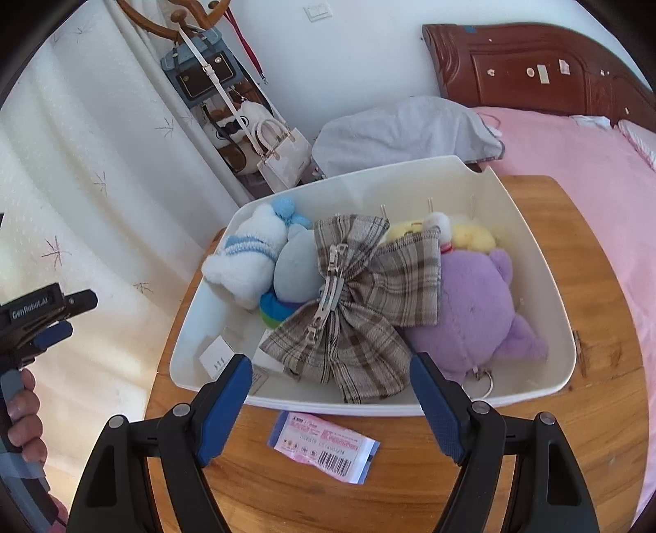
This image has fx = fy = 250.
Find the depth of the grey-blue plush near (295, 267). About 0.238 m from the camera.
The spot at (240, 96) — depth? Depth: 0.591 m.
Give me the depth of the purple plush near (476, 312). Somewhere near 0.147 m.
